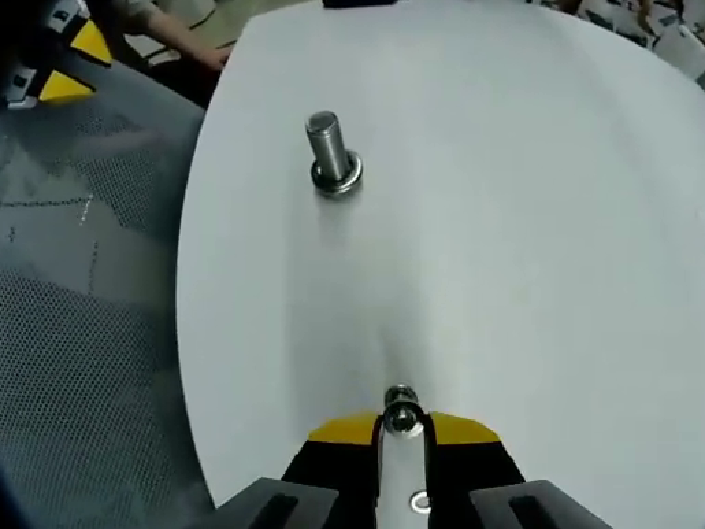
Tell me how far it is between the white table located at (523, 233) and the surface at (364, 130). Round it.
Answer: 15 cm
What distance separates the surface at (541, 326) from the camera? Round it.
Answer: 17 cm
In this picture, how far from the camera is the thick threaded stud located at (330, 154)? Round it.
Answer: 17 cm
The small washer located at (420, 502) and the surface at (219, 258): which is further from the camera?
Answer: the surface at (219, 258)
